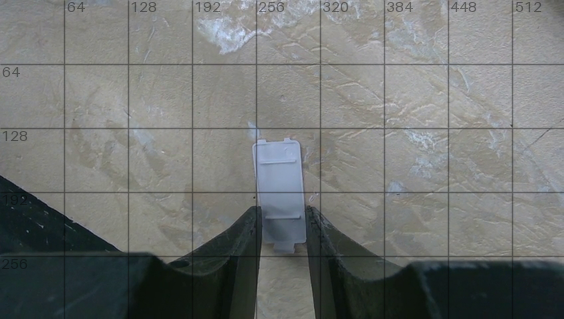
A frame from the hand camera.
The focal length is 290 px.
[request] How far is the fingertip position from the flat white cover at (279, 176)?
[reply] 0.8 in
